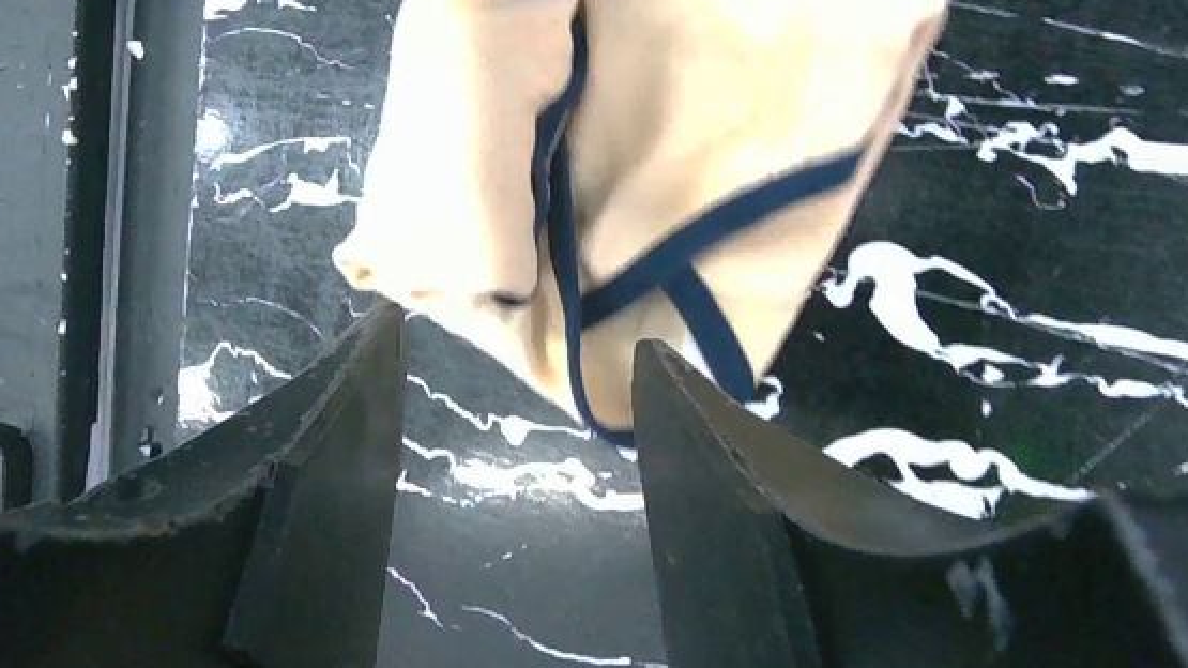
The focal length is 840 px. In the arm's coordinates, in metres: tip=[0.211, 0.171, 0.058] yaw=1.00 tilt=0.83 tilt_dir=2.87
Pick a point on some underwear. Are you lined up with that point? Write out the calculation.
Underwear: pixel (707, 112)
Spot straight below the gripper: (571, 319)
Gap right in the picture ≈ 0.029 m
Gap up in the picture ≈ 0.046 m
Picture right, in the arm's axes = (cos(yaw), sin(yaw)) = (cos(1.00), sin(1.00)) = (0.540, 0.841)
Picture up, in the arm's axes = (-sin(yaw), cos(yaw)) = (-0.841, 0.540)
Move = gap right · picture right + gap up · picture up = 0.029 · (0.540, 0.841) + 0.046 · (-0.841, 0.540) = (-0.023, 0.049) m
New position = tip + move = (0.211, 0.171) + (-0.023, 0.049) = (0.188, 0.220) m
Distance to move = √((-0.023)² + 0.049²) = 0.054 m
Lined up (within 0.02 m)? 0.054 ≥ 0.02, so no
